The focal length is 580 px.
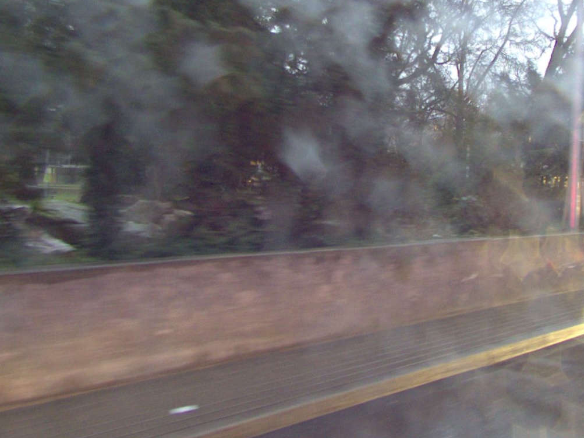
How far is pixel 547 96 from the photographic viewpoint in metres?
16.6

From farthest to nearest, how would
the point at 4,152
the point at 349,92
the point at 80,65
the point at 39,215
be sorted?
the point at 39,215 → the point at 349,92 → the point at 4,152 → the point at 80,65

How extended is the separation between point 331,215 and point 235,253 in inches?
56.0

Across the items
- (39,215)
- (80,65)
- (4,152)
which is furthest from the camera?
(39,215)

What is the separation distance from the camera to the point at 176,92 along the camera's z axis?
5.95 metres

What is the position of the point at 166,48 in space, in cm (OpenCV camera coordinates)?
(-126, -165, 585)

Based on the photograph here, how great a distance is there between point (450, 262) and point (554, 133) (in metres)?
12.4

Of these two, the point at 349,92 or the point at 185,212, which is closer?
the point at 185,212

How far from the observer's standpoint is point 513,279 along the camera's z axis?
708 centimetres

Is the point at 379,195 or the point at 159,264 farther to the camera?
the point at 379,195

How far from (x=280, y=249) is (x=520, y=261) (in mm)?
3060

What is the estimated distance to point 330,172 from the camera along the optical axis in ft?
22.5

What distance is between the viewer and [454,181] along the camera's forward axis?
12943 millimetres

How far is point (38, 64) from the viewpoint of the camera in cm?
581

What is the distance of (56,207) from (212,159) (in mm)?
7518

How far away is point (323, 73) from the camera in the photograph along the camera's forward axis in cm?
663

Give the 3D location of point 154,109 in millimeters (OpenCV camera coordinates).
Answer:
(-1662, -1271, 7071)

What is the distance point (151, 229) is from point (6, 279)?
135cm

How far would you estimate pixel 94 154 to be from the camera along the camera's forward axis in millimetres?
7940

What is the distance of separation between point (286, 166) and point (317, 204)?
0.62 m

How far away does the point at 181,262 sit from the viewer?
20.0 ft

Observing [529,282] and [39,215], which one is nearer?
[529,282]

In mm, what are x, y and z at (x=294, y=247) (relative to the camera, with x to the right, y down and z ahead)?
(30, 320, 6770)
